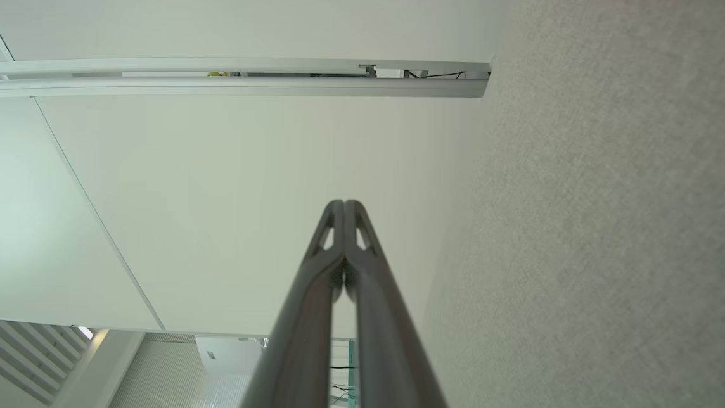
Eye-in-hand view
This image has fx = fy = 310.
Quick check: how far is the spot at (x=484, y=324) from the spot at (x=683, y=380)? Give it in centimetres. Approx. 20.7 cm.
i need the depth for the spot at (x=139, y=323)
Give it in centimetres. Approx. 130.6 cm.
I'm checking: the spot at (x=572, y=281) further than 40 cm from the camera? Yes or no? No.
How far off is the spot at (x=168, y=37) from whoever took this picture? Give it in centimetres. Approx. 61.3 cm.
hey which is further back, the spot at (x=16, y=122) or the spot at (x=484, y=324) The spot at (x=16, y=122).
